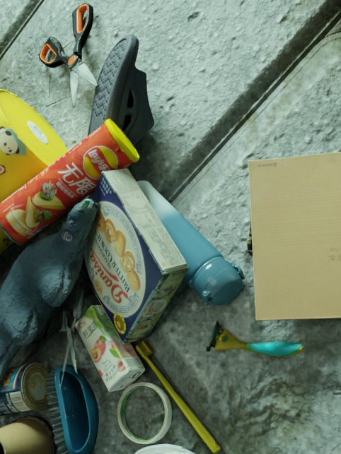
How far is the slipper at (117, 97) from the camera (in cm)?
99.7
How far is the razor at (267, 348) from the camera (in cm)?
83.7
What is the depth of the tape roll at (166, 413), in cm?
92.3
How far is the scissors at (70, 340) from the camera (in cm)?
96.2
